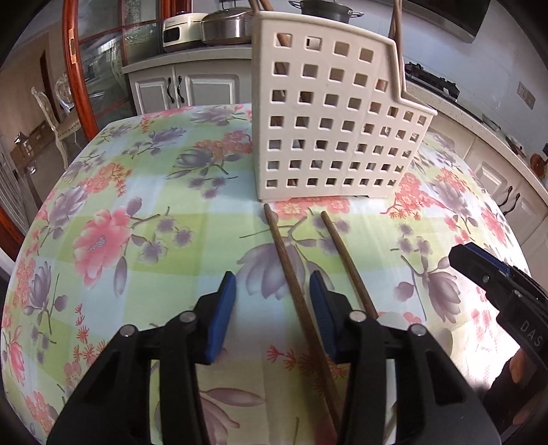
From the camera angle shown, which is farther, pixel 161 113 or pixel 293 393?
pixel 161 113

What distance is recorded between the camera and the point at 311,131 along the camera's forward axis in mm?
132

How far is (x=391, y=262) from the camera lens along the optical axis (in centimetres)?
15.4

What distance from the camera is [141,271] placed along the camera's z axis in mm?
136

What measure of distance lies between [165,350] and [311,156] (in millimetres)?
148

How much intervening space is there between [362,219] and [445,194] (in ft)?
0.574

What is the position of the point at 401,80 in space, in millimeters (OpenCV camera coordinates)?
(123, -139, 138)

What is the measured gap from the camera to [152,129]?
278mm

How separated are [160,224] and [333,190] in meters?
0.154

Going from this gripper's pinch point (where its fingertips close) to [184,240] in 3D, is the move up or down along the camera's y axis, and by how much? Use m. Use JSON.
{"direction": "up", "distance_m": 0.023}

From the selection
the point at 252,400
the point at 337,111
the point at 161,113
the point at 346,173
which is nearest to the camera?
the point at 252,400

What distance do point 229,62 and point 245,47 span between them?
0.250 feet

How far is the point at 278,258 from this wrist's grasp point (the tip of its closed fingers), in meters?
0.025

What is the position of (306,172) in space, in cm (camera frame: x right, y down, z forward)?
(2.6, -4.2, 16.2)

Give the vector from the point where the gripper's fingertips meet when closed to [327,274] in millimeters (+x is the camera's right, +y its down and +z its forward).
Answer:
(39, 1, 15)

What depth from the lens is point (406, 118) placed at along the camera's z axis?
0.420 feet

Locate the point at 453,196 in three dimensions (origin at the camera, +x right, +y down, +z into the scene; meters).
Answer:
(0.268, -0.042, 0.226)

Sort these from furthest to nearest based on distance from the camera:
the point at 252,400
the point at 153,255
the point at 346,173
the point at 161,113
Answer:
1. the point at 161,113
2. the point at 346,173
3. the point at 153,255
4. the point at 252,400

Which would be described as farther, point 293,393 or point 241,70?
point 241,70

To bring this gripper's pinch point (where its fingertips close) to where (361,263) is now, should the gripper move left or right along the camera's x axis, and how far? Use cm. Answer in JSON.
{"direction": "right", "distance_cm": 6.9}

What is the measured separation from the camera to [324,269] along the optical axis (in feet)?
0.487

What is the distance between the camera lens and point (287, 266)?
0.479ft

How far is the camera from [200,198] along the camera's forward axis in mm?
185

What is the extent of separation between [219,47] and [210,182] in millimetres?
734

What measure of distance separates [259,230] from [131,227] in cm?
11.7

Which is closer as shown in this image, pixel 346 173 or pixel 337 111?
pixel 337 111

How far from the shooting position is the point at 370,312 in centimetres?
12.5
